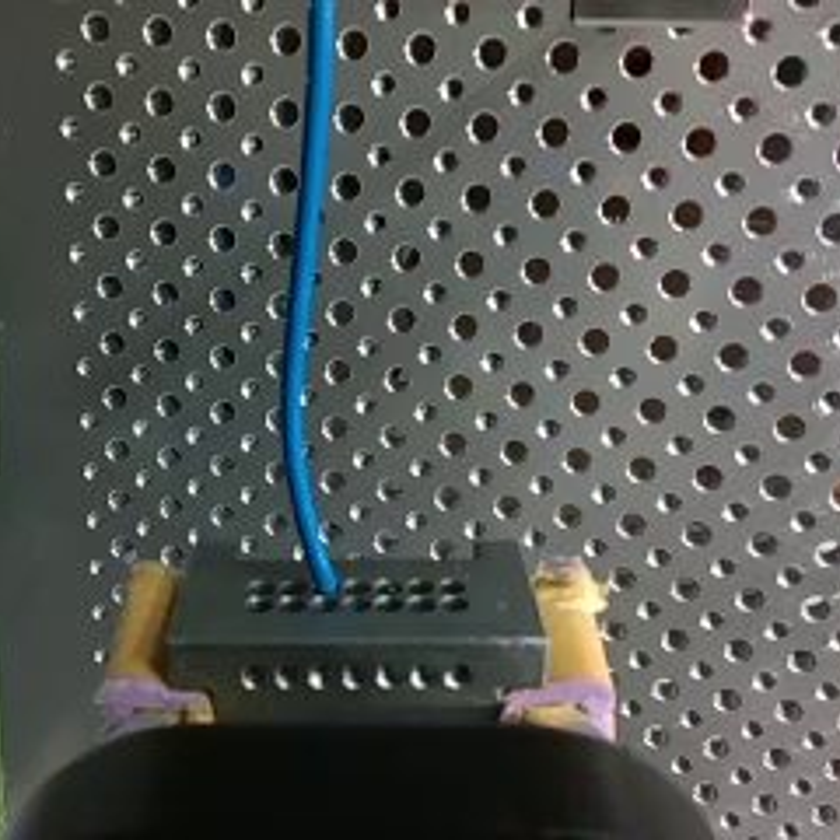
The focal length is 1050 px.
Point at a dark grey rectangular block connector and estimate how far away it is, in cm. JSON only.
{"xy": [407, 649], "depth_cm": 10.6}
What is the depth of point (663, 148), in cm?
29.5
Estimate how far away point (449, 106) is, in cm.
30.3
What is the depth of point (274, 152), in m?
0.319
